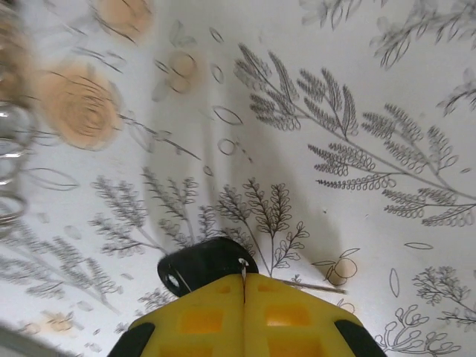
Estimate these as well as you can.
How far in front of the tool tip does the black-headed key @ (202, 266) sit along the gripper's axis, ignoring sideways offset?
1.7cm.
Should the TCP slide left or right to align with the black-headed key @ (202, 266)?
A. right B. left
B.
